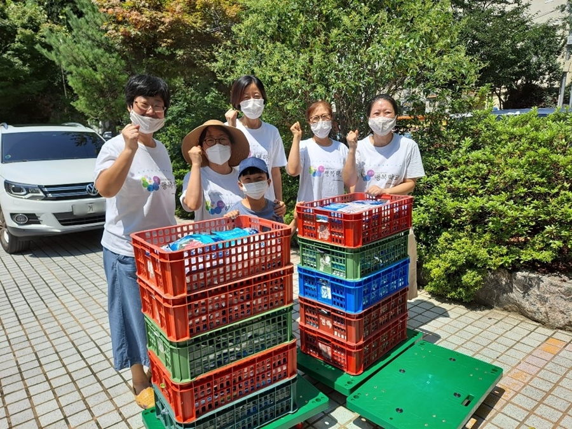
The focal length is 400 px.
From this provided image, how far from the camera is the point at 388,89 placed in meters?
5.73

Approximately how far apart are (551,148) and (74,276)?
20.5 ft

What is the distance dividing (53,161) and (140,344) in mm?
5438

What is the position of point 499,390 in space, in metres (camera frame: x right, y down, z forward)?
(1.61, 1.32, 2.99)

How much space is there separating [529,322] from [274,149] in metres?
3.04

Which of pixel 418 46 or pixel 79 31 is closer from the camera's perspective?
pixel 418 46

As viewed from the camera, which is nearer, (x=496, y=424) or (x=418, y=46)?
(x=496, y=424)

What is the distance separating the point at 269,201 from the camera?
3207 millimetres

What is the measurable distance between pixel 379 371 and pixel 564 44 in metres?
28.1

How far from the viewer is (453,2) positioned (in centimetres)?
2170

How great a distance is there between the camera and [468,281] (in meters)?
4.15

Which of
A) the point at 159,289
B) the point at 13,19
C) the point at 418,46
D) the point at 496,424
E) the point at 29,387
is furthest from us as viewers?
the point at 13,19

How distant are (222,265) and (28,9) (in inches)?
745

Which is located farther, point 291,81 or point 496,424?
point 291,81

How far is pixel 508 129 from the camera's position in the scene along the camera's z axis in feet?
15.0

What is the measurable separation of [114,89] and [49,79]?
961 cm

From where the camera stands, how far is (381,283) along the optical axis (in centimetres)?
300

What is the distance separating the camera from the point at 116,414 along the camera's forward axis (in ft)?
9.48

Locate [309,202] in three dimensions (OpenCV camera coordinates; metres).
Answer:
(0.19, -0.09, 3.10)

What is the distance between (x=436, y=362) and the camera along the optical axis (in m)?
3.01

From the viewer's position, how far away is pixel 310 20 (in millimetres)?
5539

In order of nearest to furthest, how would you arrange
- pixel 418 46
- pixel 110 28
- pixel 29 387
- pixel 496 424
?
pixel 496 424 → pixel 29 387 → pixel 418 46 → pixel 110 28

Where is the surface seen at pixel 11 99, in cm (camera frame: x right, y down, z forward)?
(-1038, -435, 1507)
